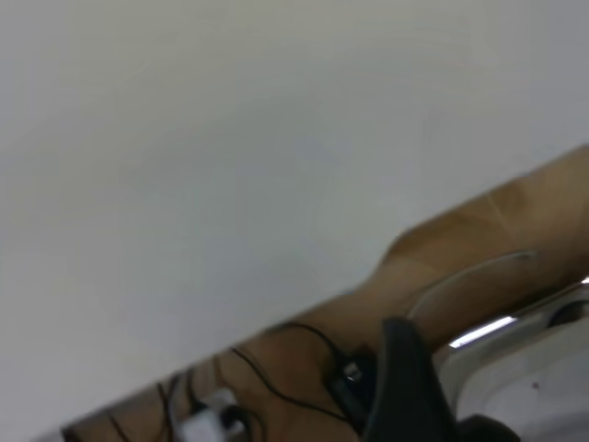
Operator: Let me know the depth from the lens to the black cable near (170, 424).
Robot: 1250 mm
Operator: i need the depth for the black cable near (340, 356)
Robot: 1218 mm
